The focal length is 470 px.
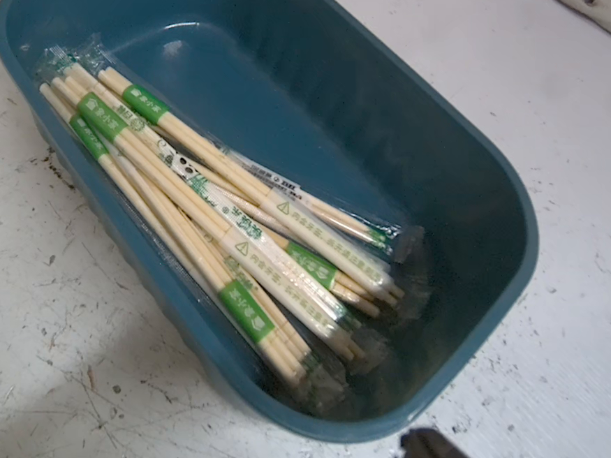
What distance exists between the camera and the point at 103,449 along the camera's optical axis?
0.613 ft

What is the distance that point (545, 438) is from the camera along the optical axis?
0.875 feet

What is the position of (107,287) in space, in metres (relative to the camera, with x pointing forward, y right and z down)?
(0.213, -0.094, 0.027)

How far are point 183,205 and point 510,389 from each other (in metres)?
0.180

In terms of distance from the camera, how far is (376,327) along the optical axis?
25.7 cm

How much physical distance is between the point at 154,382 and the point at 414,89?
18.4 centimetres

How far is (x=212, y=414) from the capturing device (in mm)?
210

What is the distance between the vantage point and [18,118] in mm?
230

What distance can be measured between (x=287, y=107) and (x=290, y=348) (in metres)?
0.144

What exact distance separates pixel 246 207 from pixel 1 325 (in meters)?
0.135

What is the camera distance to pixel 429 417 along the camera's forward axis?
24.8 cm

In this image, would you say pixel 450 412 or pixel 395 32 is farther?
pixel 395 32

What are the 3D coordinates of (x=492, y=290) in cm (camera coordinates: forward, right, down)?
(22.2, 7.1, 2.2)

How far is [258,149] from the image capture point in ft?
0.928

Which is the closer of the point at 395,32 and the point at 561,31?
the point at 395,32

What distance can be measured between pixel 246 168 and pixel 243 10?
10.9 centimetres

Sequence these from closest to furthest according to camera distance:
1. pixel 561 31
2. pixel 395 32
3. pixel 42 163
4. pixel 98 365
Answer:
pixel 98 365 < pixel 42 163 < pixel 395 32 < pixel 561 31

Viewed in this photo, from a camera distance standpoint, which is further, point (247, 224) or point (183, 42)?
point (183, 42)

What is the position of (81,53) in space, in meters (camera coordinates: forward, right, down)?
(0.260, -0.138, -0.102)

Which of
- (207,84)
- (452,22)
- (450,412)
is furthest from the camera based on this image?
(452,22)

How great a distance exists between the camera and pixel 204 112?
0.923 ft

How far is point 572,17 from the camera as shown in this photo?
1.487ft

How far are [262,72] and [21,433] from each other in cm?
23.7
